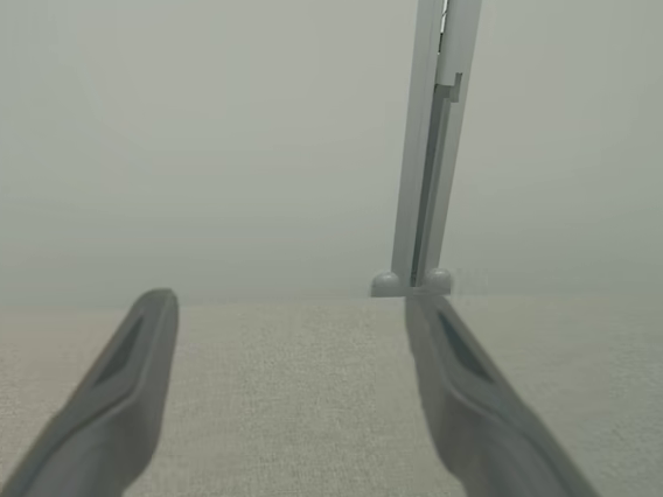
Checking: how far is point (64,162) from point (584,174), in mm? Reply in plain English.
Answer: From point (64,162) to point (584,174) it is 647 millimetres.
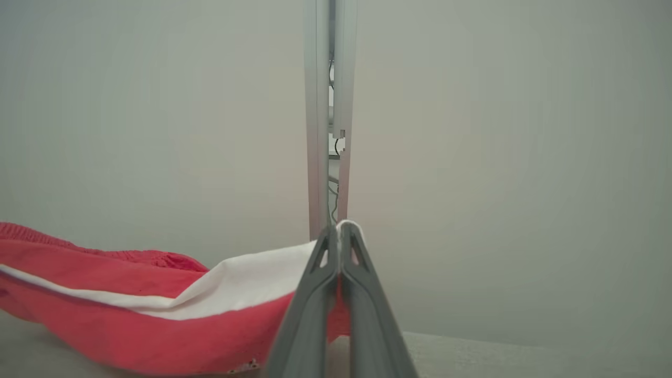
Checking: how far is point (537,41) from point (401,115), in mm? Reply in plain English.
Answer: From point (537,41) to point (401,115) it is 199 millimetres.
